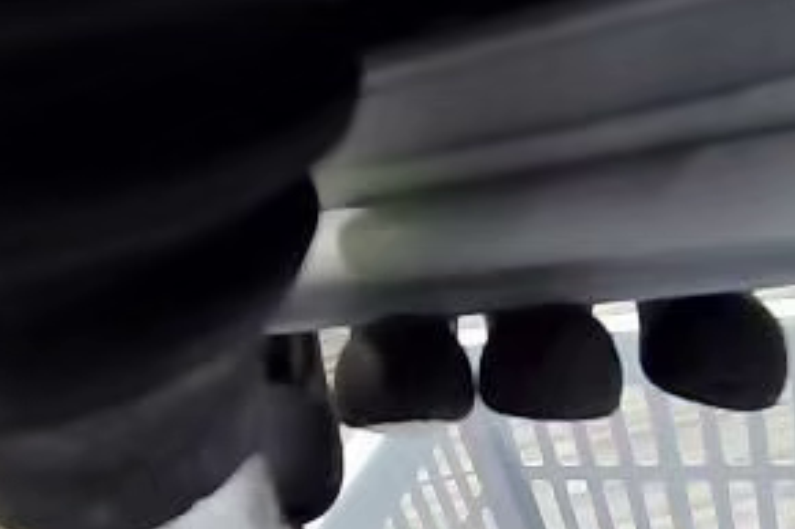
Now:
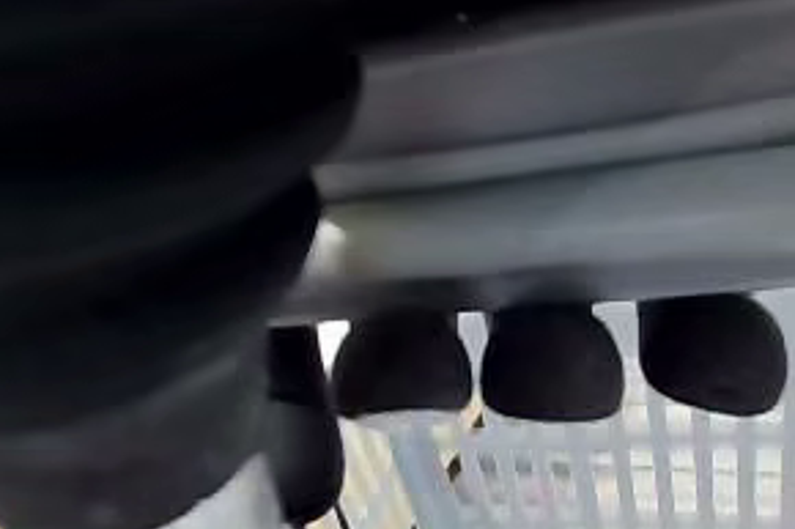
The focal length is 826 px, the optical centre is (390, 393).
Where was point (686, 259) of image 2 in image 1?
moved
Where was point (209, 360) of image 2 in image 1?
on the gripper
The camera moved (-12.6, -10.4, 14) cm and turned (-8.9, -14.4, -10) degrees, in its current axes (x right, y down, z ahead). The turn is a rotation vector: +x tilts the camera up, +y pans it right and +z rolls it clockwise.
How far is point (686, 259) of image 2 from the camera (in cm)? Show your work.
Match in image 1: it moved, so can't triangulate
Depth: about 8.3 cm
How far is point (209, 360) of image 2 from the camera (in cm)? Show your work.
Match in image 1: it moves with the camera, so can't triangulate
Depth: about 6.4 cm
